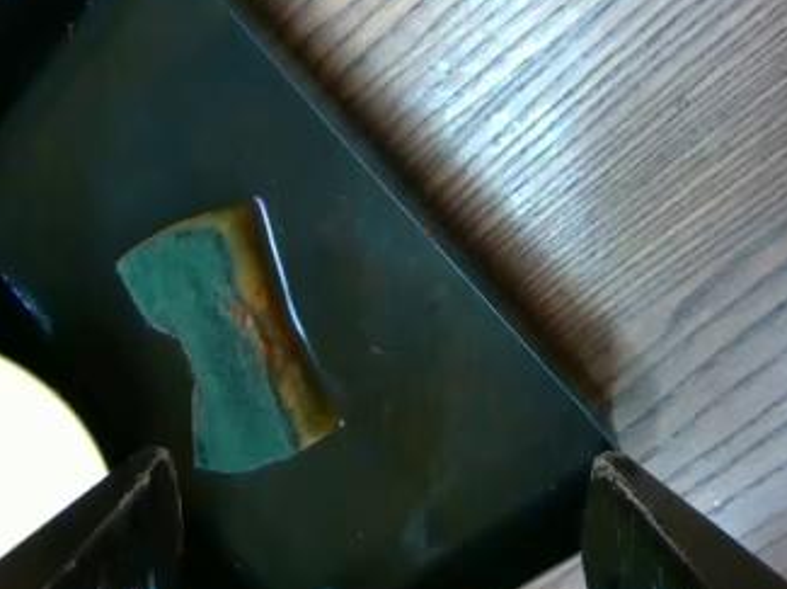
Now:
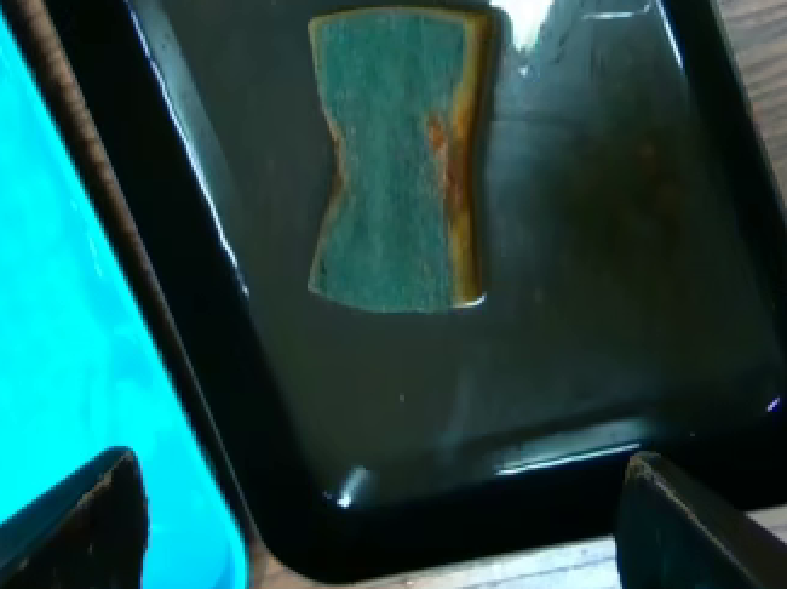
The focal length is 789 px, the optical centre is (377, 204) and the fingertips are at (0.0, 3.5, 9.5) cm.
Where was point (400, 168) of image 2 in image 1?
[217, 351]
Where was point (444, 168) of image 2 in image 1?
[257, 336]
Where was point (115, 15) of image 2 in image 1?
out of view
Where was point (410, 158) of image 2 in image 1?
[223, 340]
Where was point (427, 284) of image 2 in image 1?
[277, 435]
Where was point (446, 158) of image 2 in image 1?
[256, 328]
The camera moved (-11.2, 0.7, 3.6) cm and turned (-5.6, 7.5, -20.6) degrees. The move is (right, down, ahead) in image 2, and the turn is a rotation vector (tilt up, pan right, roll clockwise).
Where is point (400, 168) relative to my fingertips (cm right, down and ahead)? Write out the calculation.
Same point in image 1: (217, 351)
Lens distortion: small
Without the rotation = (217, 351) rotated by (5.6, -7.5, 20.6) degrees = (81, 192)
Disparity in x = 81 - 400 = -319 px
Pixels from centre = 81 - 377 = -296 px
Depth = (focal length * move right - pixels from centre * move ahead) / disparity = (789 * (-11.2) - (-296) * 3.6) / (-319) = (-8836.8 - (-1065.6)) / (-319) = -7771.2 / (-319) = 24.4 cm
Right of the camera = (x - centre x) * depth / focal length = (400 - 377) * 24.4 / 789 = 0.7 cm
Down from the camera = (y - centre y) * depth / focal length = (168 - 204) * 24.4 / 789 = -1.1 cm
From the fingertips = (right, down, depth) - fingertips = (0.7, -1.1, 24.4) - (0.0, 3.5, 9.5) = (0.7, -4.6, 14.9) cm
Between the fingers? no
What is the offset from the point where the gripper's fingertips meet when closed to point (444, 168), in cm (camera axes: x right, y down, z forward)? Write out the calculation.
Same point in image 1: (257, 336)
Lens distortion: small
Without the rotation = (257, 336) rotated by (5.6, -7.5, 20.6) degrees = (126, 192)
Disparity in x = 126 - 444 = -318 px
Pixels from centre = 126 - 377 = -251 px
Depth = (focal length * move right - pixels from centre * move ahead) / disparity = (789 * (-11.2) - (-251) * 3.6) / (-318) = (-8836.8 - (-903.6)) / (-318) = -7933.2 / (-318) = 24.9 cm
Right of the camera = (x - centre x) * depth / focal length = (444 - 377) * 24.9 / 789 = 2.1 cm
Down from the camera = (y - centre y) * depth / focal length = (168 - 204) * 24.9 / 789 = -1.1 cm
From the fingertips = (right, down, depth) - fingertips = (2.1, -1.1, 24.9) - (0.0, 3.5, 9.5) = (2.1, -4.6, 15.4) cm
Between the fingers? no
